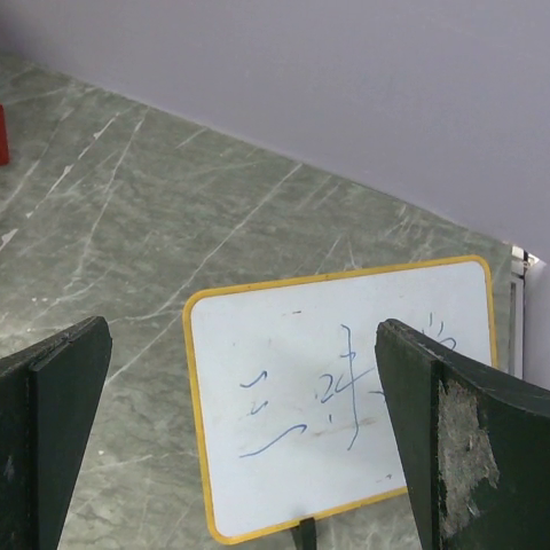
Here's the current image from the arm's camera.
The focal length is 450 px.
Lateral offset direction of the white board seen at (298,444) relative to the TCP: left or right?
Right!

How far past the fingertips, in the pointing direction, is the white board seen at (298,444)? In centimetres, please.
The white board seen at (298,444): 4.9 centimetres.

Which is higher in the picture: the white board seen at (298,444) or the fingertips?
In the picture, the fingertips appear higher than the white board seen at (298,444).

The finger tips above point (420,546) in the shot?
Yes.

